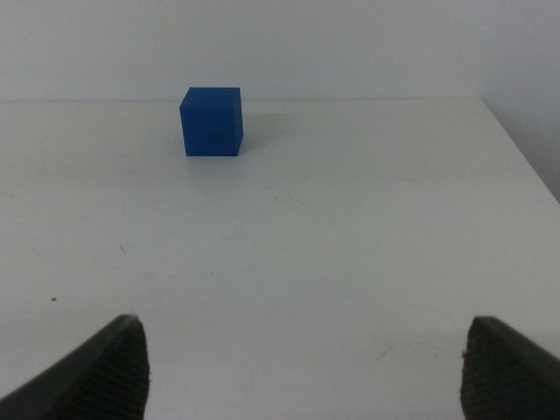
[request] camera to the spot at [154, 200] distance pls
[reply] 0.454 meters
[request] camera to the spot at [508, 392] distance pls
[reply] 0.098 meters
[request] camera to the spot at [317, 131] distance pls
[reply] 0.565 meters
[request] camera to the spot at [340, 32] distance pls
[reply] 0.601 meters
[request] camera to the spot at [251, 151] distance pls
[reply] 0.529 meters
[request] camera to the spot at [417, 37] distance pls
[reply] 0.601 meters
